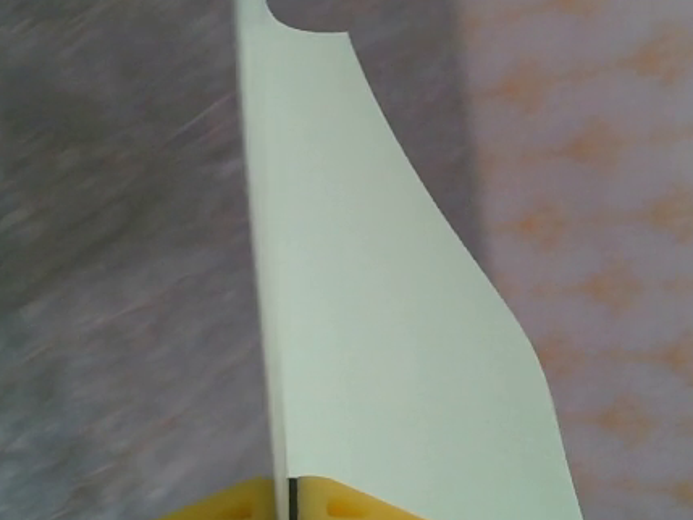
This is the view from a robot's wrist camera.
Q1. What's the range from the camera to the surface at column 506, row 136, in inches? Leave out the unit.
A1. 26.8

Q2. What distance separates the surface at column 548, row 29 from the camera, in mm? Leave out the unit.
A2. 643

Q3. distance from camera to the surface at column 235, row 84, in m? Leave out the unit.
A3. 0.337

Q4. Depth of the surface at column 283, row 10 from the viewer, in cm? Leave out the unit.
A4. 37.9

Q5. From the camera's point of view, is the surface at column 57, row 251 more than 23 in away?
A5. No.

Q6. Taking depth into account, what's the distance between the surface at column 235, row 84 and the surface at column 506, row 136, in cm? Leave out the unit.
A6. 41.1

